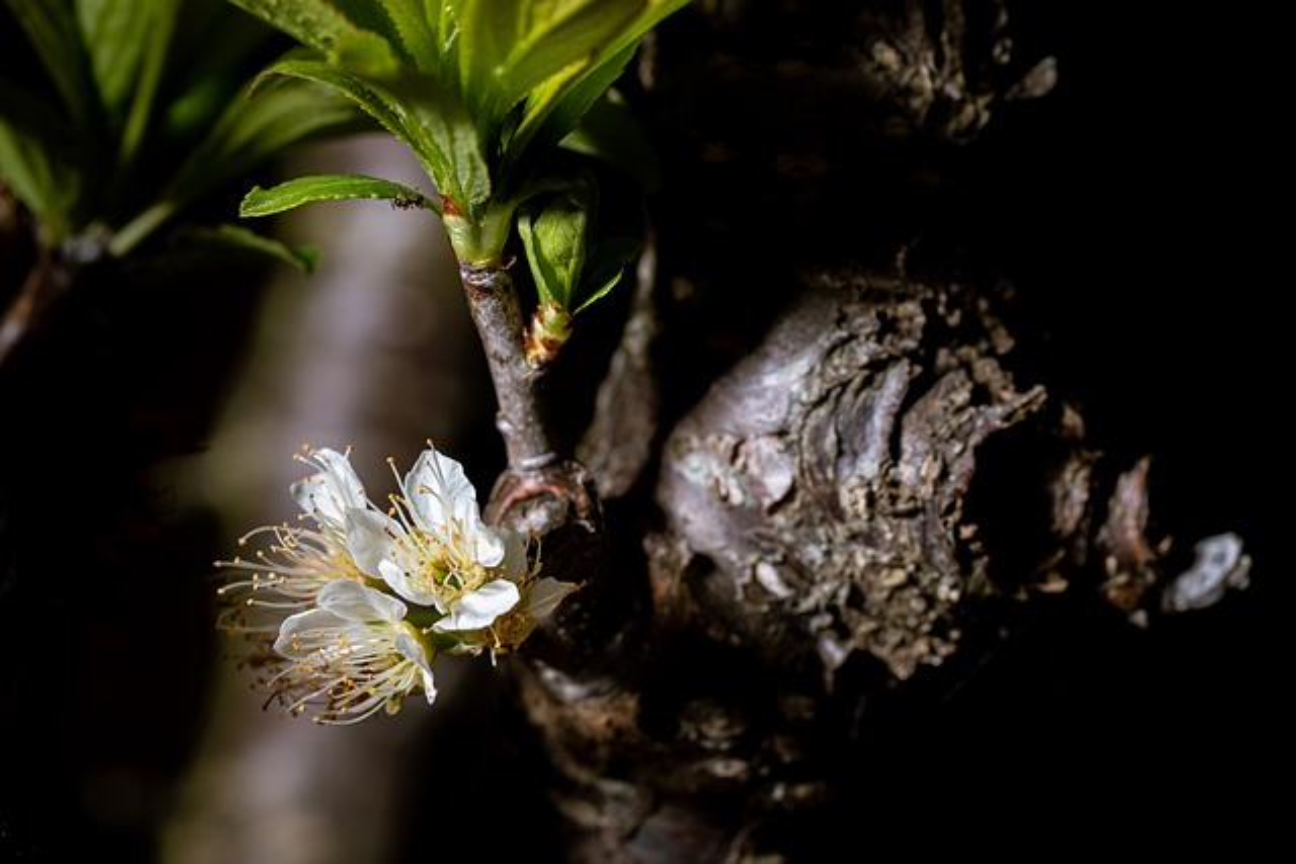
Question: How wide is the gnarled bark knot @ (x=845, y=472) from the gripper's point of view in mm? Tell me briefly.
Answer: Probably around 41 mm.

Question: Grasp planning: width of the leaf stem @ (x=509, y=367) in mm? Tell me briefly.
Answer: About 6 mm across.

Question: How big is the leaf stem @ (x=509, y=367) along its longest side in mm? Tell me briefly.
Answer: I make the leaf stem @ (x=509, y=367) about 23 mm.

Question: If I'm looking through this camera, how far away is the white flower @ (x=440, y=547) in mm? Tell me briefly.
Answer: 196 mm from the camera.

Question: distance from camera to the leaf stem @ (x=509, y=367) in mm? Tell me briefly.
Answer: Maybe 190 mm.

